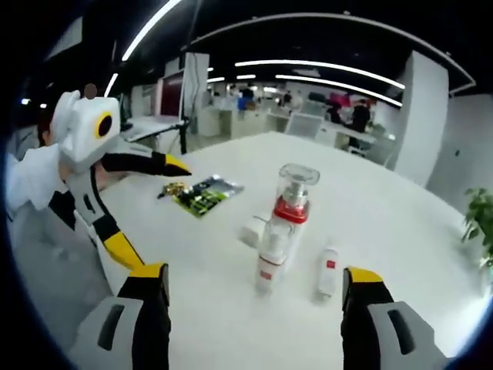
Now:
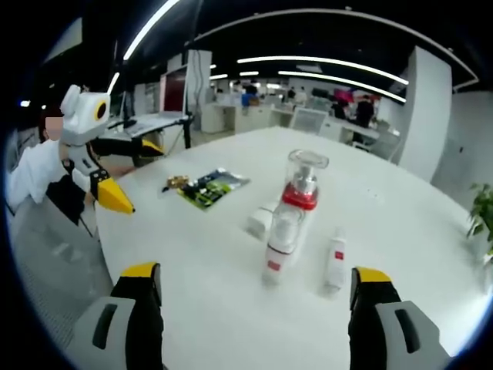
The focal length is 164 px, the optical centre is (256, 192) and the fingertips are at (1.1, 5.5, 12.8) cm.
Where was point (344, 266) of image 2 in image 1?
[336, 275]
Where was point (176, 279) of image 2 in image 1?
[173, 285]
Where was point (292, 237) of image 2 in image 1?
[282, 249]
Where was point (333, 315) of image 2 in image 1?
[325, 322]
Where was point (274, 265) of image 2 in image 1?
[266, 275]
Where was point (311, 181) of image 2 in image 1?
[302, 196]
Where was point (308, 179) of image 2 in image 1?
[299, 194]
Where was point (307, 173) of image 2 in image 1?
[298, 189]
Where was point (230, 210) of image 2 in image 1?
[225, 219]
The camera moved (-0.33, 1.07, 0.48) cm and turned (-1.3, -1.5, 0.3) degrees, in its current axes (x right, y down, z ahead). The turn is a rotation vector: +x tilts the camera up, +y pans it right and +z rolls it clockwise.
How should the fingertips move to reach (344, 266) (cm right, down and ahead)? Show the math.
Match in image 1: (336, 275)
Lens distortion: too large to triangulate
Depth by eye ≈ 19.4 cm
Right of the camera ≈ 12.6 cm
Down from the camera ≈ 10.6 cm
Offset = (right, down, depth) − fingertips = (12.6, 10.6, 19.4) − (1.1, 5.5, 12.8) = (11.5, 5.1, 6.6) cm
Between the fingers? no
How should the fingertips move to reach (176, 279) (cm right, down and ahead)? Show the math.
Match in image 1: (173, 285)
Lens distortion: too large to triangulate
Depth by eye ≈ 19.1 cm
Right of the camera ≈ -11.5 cm
Down from the camera ≈ 12.4 cm
Offset = (right, down, depth) − fingertips = (-11.5, 12.4, 19.1) − (1.1, 5.5, 12.8) = (-12.6, 6.9, 6.3) cm
Between the fingers? no
